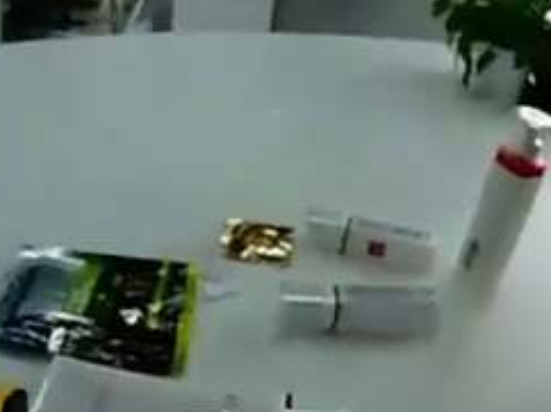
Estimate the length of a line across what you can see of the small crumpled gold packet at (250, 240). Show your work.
Physical span ≈ 6.5 cm
Endpoints: (221, 238), (292, 244)
Apparent span = sqrt((292 - 221)^2 + (244 - 238)^2) = 71 px
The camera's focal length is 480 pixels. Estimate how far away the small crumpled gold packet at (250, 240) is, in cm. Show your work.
Distance from the camera = focal length * physical span / apparent span = 480 * 6.5 / 71 = 43.9 cm
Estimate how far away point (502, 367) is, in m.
0.336
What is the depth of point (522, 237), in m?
0.522
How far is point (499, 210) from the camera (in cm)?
38.5
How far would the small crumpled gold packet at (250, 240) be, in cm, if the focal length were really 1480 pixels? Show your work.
Distance from the camera = focal length * physical span / apparent span = 1480 * 6.5 / 71 = 135.5 cm
